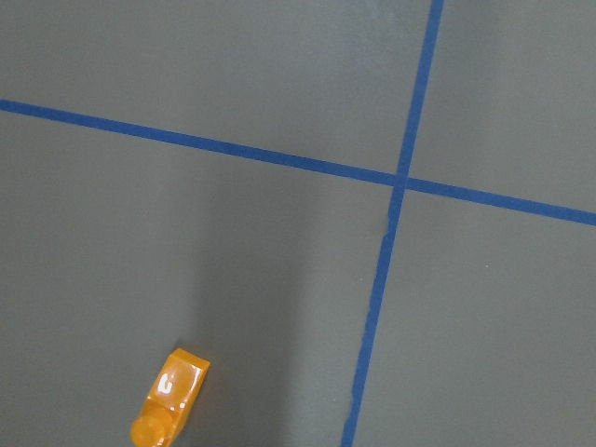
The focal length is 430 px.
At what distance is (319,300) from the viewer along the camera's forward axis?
1.190ft

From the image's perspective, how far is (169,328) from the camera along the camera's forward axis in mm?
373

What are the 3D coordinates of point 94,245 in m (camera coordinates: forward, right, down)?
(0.378, -0.180, 0.020)

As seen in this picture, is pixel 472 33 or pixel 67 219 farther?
pixel 67 219

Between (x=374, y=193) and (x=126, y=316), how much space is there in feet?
0.79

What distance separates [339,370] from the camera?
0.36 metres

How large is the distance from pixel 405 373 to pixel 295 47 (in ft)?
0.95

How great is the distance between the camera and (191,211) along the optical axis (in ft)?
1.22

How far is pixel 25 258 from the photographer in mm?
383

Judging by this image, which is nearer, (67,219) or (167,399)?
(167,399)

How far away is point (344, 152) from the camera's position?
362mm

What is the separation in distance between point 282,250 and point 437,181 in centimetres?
14.1

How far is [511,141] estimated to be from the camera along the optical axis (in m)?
0.35

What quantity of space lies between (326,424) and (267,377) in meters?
0.06

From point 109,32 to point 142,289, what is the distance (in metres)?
0.23

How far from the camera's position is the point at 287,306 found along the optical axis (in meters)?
0.36

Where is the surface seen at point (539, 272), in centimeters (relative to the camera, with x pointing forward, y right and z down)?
(35.0, 19.5, 4.1)

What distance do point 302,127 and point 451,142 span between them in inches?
4.89

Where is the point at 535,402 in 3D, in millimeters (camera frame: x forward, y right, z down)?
(349, 192, 147)

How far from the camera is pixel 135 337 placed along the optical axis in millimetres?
375

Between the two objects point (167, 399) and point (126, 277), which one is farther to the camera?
point (126, 277)
